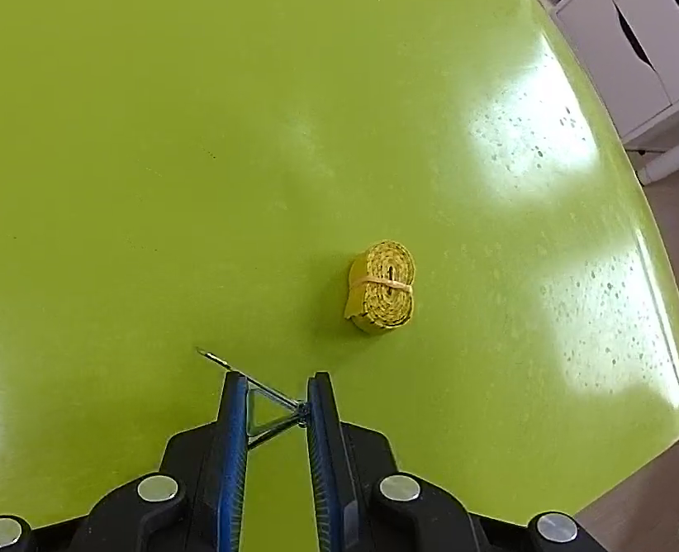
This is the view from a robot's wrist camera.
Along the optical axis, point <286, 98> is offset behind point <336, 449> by 9.4 cm.
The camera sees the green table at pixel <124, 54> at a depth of 16.4 cm.
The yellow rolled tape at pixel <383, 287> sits 16.3 cm from the camera.
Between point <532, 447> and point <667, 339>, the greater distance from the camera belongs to point <667, 339>.
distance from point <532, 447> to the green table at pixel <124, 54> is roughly 21.8 cm
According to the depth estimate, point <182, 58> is 17.3 cm from the camera.
